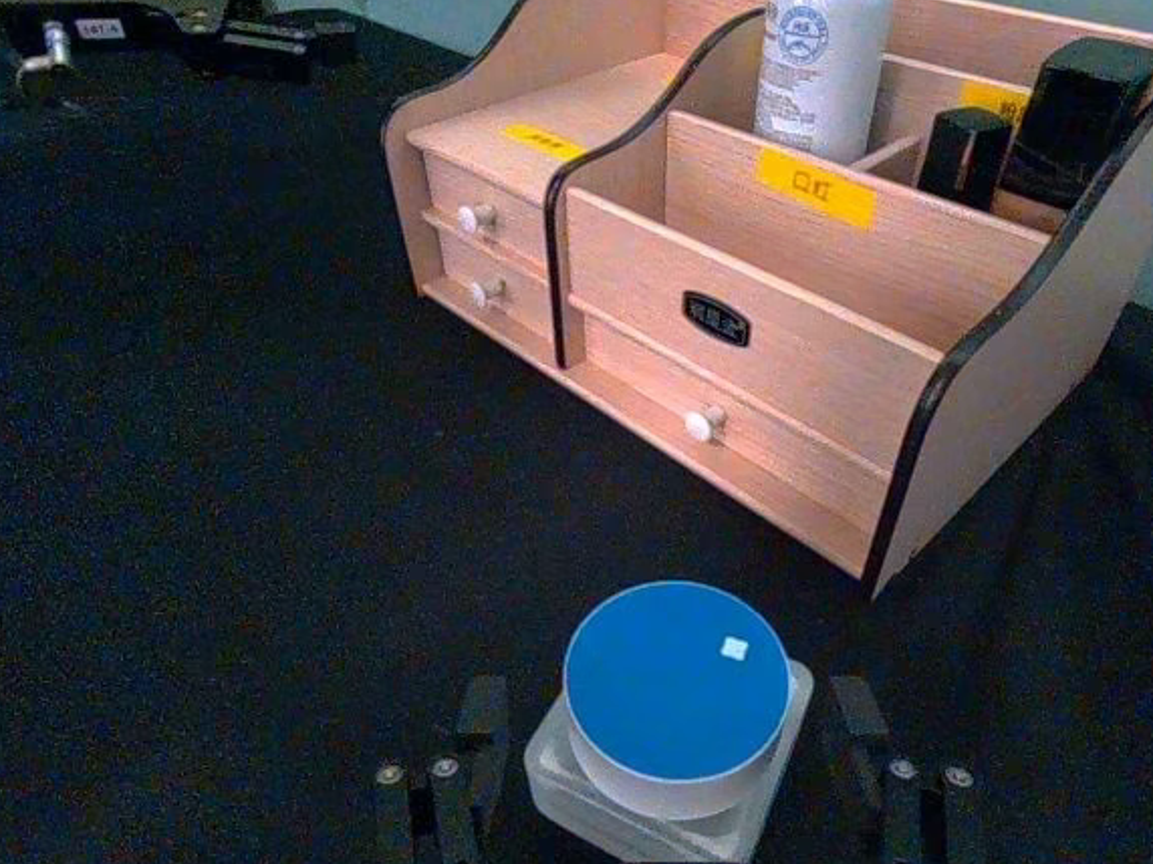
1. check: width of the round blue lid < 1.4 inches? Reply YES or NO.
NO
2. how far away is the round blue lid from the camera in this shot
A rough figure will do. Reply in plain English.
I'd estimate 7 inches.
